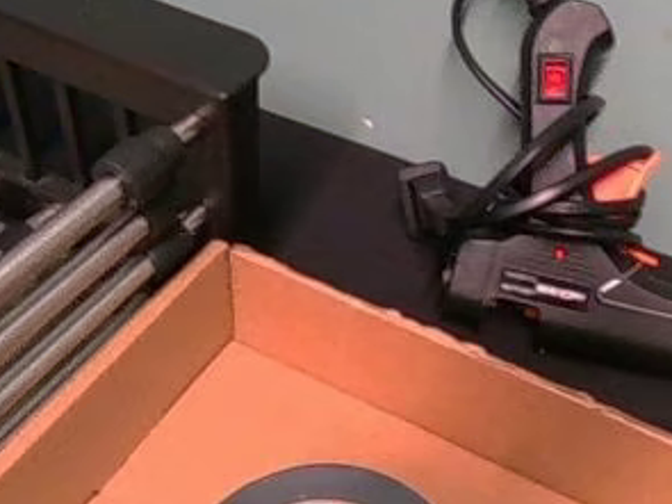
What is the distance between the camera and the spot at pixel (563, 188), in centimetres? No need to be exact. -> approx. 27 cm
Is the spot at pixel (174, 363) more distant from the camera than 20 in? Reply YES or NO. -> NO
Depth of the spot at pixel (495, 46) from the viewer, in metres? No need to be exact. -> approx. 0.31 m
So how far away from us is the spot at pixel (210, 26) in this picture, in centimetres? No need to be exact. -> approx. 26 cm
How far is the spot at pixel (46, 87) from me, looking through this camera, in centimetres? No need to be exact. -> approx. 30 cm
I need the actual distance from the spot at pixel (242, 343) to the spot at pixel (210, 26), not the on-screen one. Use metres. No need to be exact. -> approx. 0.10 m
